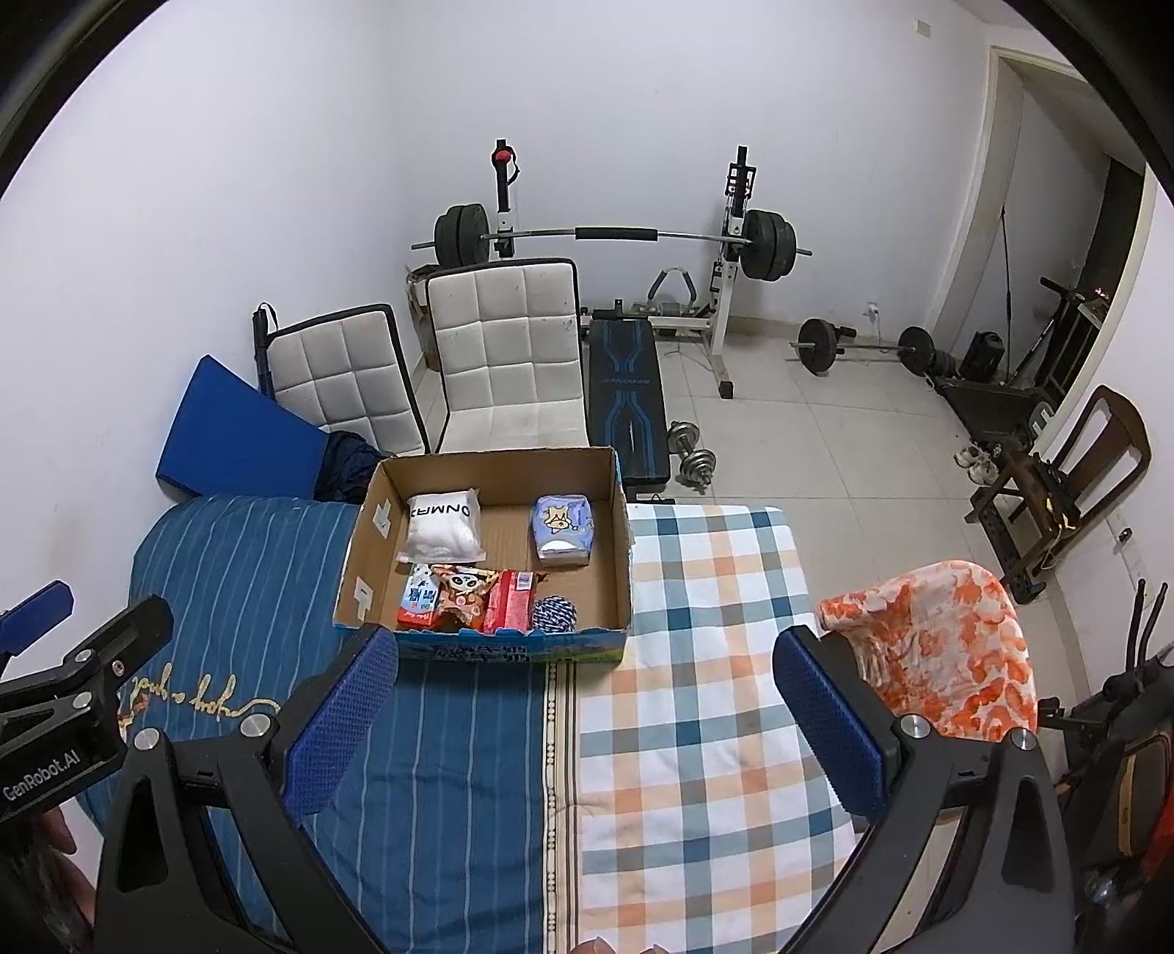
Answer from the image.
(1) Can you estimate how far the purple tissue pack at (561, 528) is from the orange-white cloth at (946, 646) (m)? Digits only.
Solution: 0.608
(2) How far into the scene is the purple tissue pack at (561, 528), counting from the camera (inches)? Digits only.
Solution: 24.3
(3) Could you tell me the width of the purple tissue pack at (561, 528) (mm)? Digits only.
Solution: 85
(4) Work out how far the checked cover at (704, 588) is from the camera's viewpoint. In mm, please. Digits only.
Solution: 593
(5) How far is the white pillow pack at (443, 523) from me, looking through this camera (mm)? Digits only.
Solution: 593
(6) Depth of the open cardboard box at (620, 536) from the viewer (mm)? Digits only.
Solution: 558
